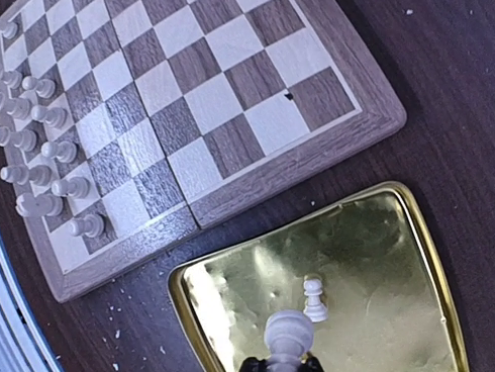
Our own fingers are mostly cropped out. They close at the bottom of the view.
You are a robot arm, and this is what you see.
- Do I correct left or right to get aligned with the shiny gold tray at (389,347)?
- To grasp the shiny gold tray, the jaws have to slide right.
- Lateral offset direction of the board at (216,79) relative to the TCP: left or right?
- To line up with the board at (216,79), the gripper must shift left.
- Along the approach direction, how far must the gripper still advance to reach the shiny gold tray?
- The forward offset of the shiny gold tray from the gripper's fingertips along the gripper's pointing direction is 90 mm.
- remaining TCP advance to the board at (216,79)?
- Depth-wise, along the approach, the board at (216,79) lies in front of the fingers by 154 mm.
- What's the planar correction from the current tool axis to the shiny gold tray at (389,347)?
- The sideways and vertical offset from the gripper's axis to the shiny gold tray at (389,347) is 77 mm right and 102 mm down.
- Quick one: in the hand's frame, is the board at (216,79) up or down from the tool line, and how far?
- In the gripper frame, the vertical correction needed to align with the board at (216,79) is 66 mm up.
